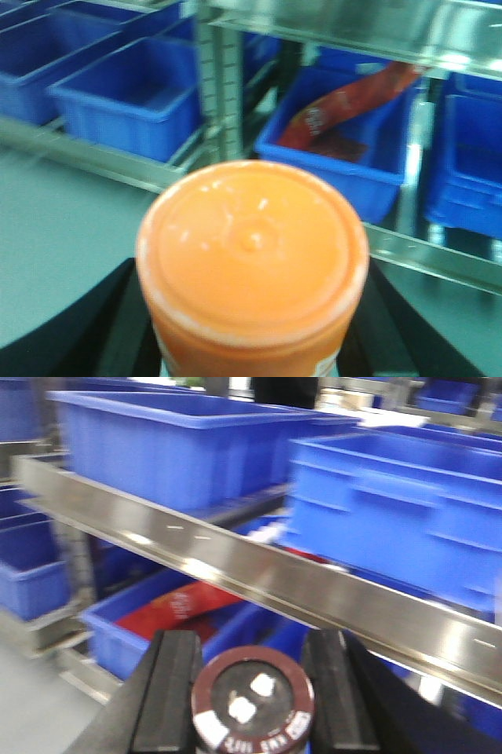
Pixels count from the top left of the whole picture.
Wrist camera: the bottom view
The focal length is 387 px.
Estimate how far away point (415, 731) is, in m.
0.070
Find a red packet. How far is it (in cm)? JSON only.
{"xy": [185, 608], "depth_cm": 114.1}
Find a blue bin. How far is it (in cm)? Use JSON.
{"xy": [111, 640], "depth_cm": 102.7}
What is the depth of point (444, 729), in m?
0.070
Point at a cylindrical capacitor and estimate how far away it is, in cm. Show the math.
Position in the image: (254, 698)
Edge pixels: (191, 699), (314, 699)
Size in pixels = 314 - 191 = 123 px
Real size: about 2.9 cm
Distance = focal length * real size / size in pixels = 387 * 2.9 / 123 = 9.1 cm
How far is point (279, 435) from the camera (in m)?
0.821
